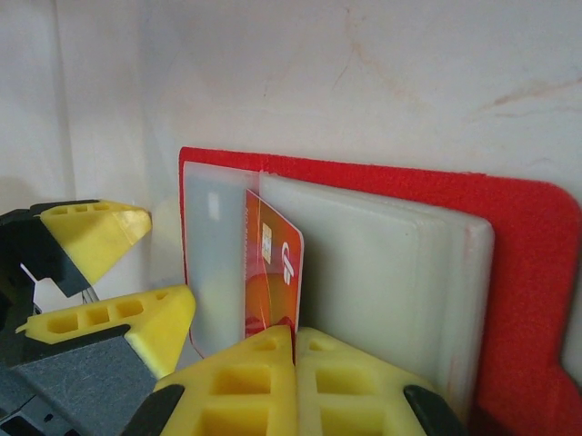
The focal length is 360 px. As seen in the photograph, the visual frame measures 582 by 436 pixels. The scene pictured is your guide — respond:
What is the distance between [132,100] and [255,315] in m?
0.198

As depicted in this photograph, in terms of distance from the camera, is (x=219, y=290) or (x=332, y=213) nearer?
(x=332, y=213)

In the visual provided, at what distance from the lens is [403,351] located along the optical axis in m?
0.075

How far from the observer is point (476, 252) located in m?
0.063

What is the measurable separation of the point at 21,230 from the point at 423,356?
0.232 metres

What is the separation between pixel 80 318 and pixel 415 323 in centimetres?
12.6

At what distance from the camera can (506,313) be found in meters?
0.063

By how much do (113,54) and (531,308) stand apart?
12.58 inches

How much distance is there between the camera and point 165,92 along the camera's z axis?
0.639 ft

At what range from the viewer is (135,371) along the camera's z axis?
0.139m

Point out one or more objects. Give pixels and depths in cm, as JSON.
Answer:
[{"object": "red card", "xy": [271, 273], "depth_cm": 10.6}, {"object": "card holder", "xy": [532, 273], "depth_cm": 6.0}]

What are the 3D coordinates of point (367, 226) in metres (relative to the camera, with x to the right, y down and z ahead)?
(0.018, 0.002, 0.080)

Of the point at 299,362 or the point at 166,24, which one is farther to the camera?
the point at 166,24

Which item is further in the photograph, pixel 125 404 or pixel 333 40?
pixel 125 404

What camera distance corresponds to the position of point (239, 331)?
0.142 m

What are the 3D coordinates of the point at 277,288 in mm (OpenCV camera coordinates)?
(-3, 20, 101)

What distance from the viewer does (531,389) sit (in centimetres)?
6.1

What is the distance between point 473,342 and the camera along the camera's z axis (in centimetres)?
6.6
